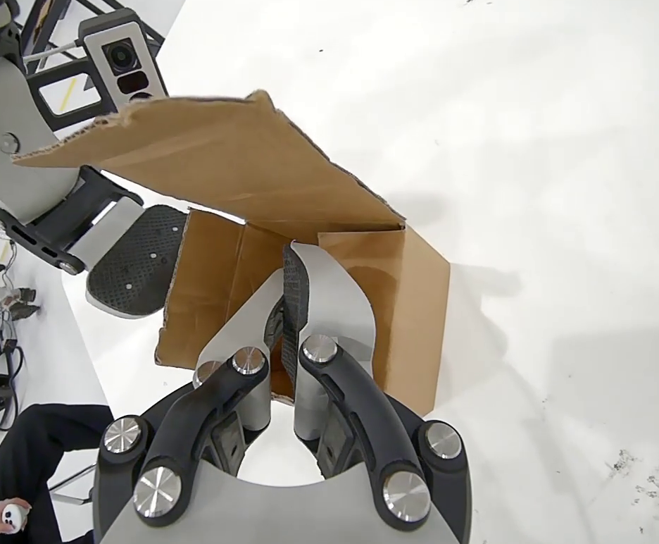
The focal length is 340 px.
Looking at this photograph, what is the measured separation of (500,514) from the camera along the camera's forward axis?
16.0cm

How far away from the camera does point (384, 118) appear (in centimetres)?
22.4

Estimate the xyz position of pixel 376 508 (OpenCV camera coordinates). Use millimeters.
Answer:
(8, 41, 60)

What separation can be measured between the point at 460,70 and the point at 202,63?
292mm

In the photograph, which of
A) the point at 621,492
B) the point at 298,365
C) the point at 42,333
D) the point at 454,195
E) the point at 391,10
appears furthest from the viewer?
the point at 42,333

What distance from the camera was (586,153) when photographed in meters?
0.16

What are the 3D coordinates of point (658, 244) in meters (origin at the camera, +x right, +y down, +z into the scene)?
(0.139, -0.012, 0.144)

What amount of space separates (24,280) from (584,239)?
347.8 cm

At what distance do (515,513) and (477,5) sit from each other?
0.913ft

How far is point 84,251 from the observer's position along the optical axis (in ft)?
0.44

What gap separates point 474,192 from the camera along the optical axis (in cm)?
18.7

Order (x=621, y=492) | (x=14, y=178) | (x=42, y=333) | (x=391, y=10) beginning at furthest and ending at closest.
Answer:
(x=42, y=333)
(x=391, y=10)
(x=621, y=492)
(x=14, y=178)

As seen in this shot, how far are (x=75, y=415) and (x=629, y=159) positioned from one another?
3.874ft

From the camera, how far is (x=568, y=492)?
0.15m

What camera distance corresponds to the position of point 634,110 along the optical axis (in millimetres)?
154

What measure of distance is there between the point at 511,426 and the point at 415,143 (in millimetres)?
162

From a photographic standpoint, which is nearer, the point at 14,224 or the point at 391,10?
the point at 14,224

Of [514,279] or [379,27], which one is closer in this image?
[514,279]

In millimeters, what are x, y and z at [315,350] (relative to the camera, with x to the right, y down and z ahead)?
(-4, 20, 86)

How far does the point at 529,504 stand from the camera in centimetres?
15.4

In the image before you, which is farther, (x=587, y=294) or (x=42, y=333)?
(x=42, y=333)

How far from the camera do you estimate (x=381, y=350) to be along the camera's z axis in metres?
0.13

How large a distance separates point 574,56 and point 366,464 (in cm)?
21.7
